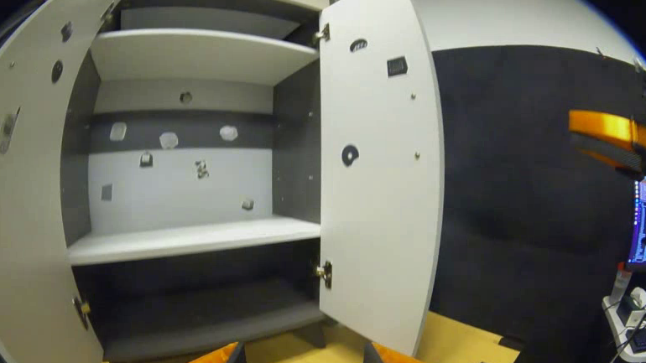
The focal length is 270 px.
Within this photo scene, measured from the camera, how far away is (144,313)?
0.398 metres

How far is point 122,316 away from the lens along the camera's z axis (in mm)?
367

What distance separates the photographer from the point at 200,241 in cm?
38.0

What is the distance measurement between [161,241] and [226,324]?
216 millimetres

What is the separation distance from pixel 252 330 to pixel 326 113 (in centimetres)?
48.0

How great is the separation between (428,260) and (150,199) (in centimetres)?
59.0

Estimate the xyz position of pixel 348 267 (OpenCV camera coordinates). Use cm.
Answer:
(4.5, 16.4, 43.4)

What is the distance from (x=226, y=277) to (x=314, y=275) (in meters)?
0.263

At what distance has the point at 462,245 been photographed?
0.953 m

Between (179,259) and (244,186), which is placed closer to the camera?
(179,259)

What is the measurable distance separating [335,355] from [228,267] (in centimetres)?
36.8

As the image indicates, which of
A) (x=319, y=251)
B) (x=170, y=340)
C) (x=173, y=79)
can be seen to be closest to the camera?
(x=170, y=340)

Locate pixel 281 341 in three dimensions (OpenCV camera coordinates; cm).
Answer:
(-9.5, 42.4, 51.9)

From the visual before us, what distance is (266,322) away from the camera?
1.402ft

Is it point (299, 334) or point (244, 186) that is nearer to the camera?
point (299, 334)

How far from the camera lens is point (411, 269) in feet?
1.102

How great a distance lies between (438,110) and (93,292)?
2.197 feet

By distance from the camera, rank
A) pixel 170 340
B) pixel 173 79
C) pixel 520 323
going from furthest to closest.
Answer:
pixel 520 323 > pixel 173 79 > pixel 170 340

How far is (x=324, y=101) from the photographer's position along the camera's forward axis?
0.512 m

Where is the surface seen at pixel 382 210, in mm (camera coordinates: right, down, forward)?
(88, 46, 389)

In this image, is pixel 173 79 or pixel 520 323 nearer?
pixel 173 79

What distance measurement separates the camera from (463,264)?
0.938 meters

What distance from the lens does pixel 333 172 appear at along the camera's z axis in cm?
48.1
